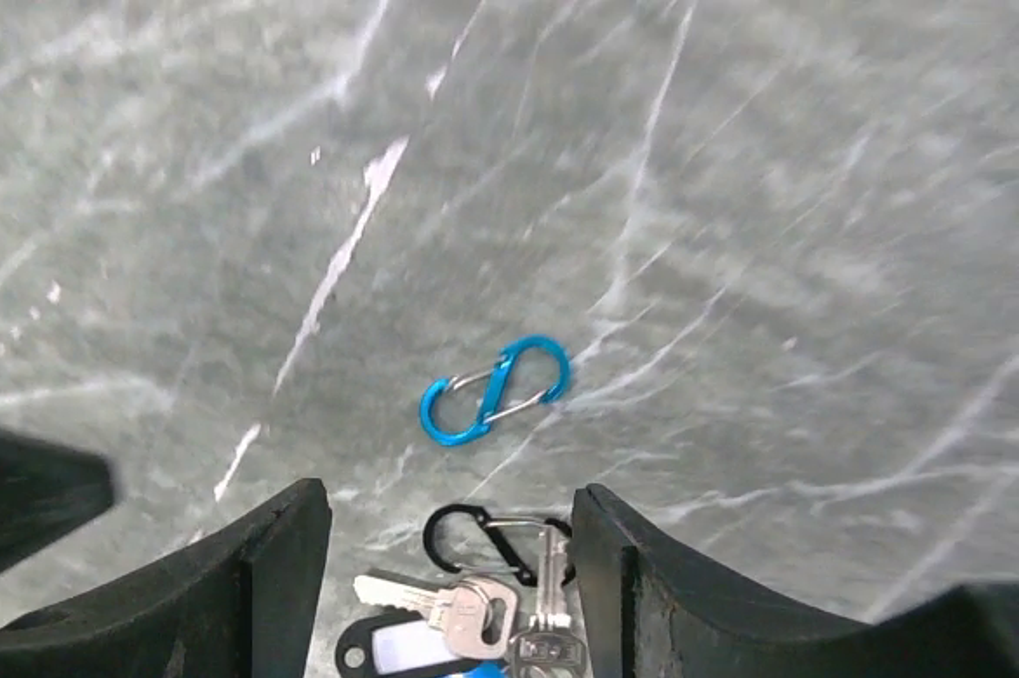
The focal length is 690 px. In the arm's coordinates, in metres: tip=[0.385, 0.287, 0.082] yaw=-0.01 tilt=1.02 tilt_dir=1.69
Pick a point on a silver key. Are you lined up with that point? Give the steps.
Silver key: at (472, 609)
Spot straight below the gripper: (510, 493)
Offset right in the image: about -0.012 m
Offset up in the image: about -0.036 m
Image right, in the arm's axes = (cos(yaw), sin(yaw)) = (cos(-0.01), sin(-0.01)) = (1.000, -0.010)
Image up, in the arm's axes = (-sin(yaw), cos(yaw)) = (0.010, 1.000)
Move = offset right * image right + offset up * image up = -0.012 * (1.000, -0.010) + (-0.036) * (0.010, 1.000) = (-0.012, -0.036) m
New position = tip + move = (0.385, 0.287) + (-0.012, -0.036) = (0.373, 0.251) m
Distance to move = sqrt((-0.012)^2 + (-0.036)^2) = 0.038 m
Lined up (within 0.02 m)? 0.038 >= 0.02, so no
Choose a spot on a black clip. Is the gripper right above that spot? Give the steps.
Black clip: at (487, 522)
Spot straight below the gripper: (510, 493)
Offset right in the image: about -0.006 m
Offset up in the image: about -0.009 m
Image right, in the arm's axes = (cos(yaw), sin(yaw)) = (cos(-0.01), sin(-0.01)) = (1.000, -0.010)
Image up, in the arm's axes = (-sin(yaw), cos(yaw)) = (0.010, 1.000)
Move = offset right * image right + offset up * image up = -0.006 * (1.000, -0.010) + (-0.009) * (0.010, 1.000) = (-0.006, -0.009) m
New position = tip + move = (0.385, 0.287) + (-0.006, -0.009) = (0.379, 0.278) m
Distance to move = sqrt((-0.006)^2 + (-0.009)^2) = 0.011 m
Lined up (within 0.02 m)? 0.011 < 0.02, so yes
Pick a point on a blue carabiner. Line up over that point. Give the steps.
Blue carabiner: at (499, 374)
Spot straight below the gripper: (510, 493)
Offset right in the image: about -0.002 m
Offset up in the image: about 0.038 m
Image right, in the arm's axes = (cos(yaw), sin(yaw)) = (cos(-0.01), sin(-0.01)) = (1.000, -0.010)
Image up, in the arm's axes = (-sin(yaw), cos(yaw)) = (0.010, 1.000)
Move = offset right * image right + offset up * image up = -0.002 * (1.000, -0.010) + 0.038 * (0.010, 1.000) = (-0.002, 0.038) m
New position = tip + move = (0.385, 0.287) + (-0.002, 0.038) = (0.383, 0.325) m
Distance to move = sqrt((-0.002)^2 + 0.038^2) = 0.038 m
Lined up before the move (within 0.02 m)? 0.038 >= 0.02, so no
